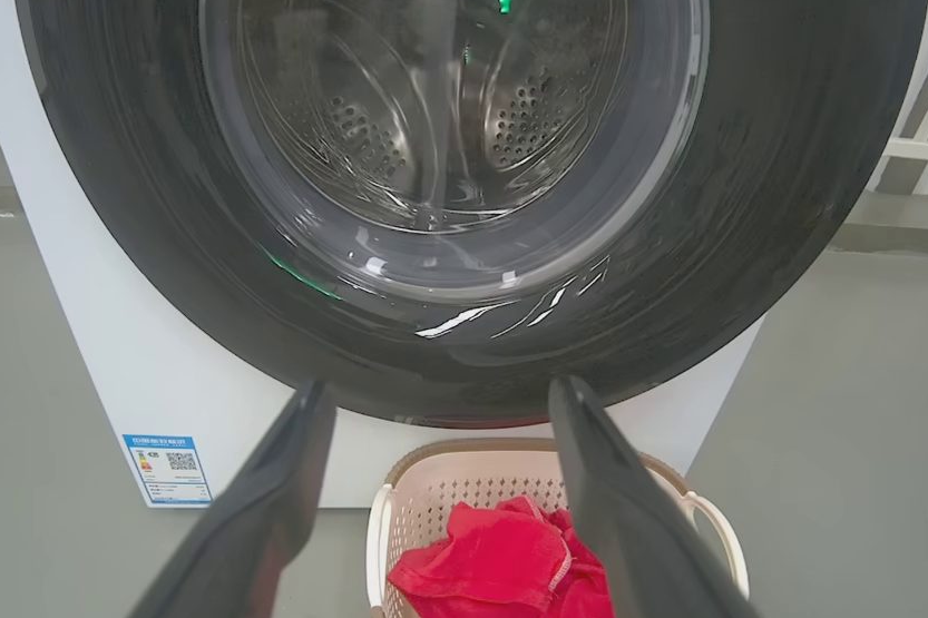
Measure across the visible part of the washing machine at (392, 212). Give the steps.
Real size ≈ 52.6 cm
Opposite edges: (26, 212), (846, 212)
Apparent size = 846 − 26 = 820 px
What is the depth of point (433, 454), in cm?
50.9
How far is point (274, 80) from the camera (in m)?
0.373
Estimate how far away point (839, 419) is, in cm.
75.1
